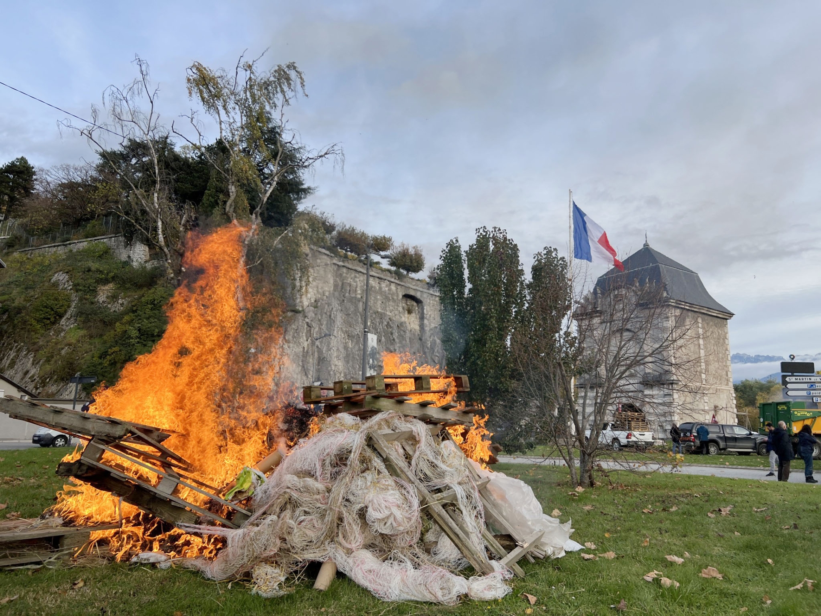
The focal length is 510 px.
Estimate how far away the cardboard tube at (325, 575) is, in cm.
470.7
